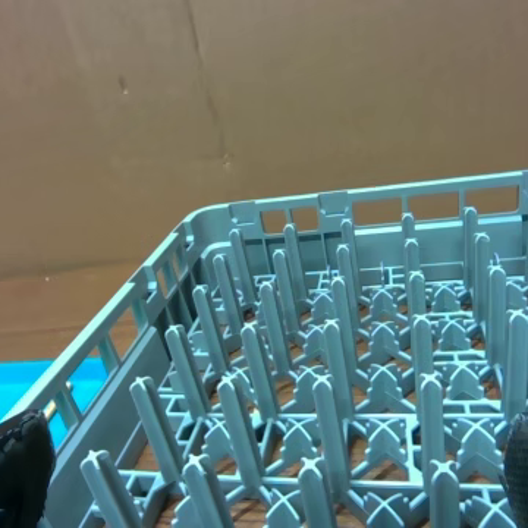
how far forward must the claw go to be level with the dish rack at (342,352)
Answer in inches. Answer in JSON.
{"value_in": 6.9}
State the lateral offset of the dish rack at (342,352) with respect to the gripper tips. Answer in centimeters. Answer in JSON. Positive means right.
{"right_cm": 3.9}
